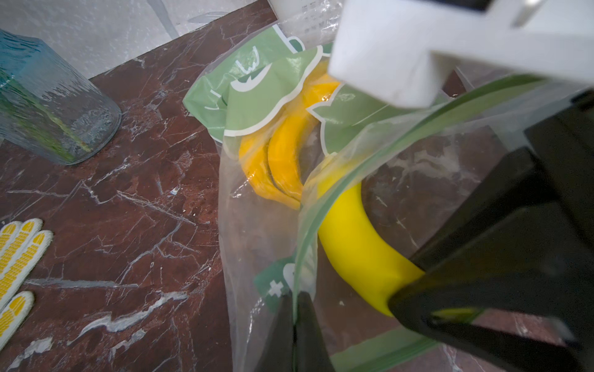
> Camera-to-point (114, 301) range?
20.8 cm
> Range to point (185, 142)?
28.6 cm
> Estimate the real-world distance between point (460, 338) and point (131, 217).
31.4 cm
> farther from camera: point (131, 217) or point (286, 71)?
Point (131, 217)
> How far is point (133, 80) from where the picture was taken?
39.6 cm
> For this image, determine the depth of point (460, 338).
8.4 cm
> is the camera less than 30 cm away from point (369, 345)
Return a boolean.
True
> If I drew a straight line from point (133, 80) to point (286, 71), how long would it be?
37.1 cm
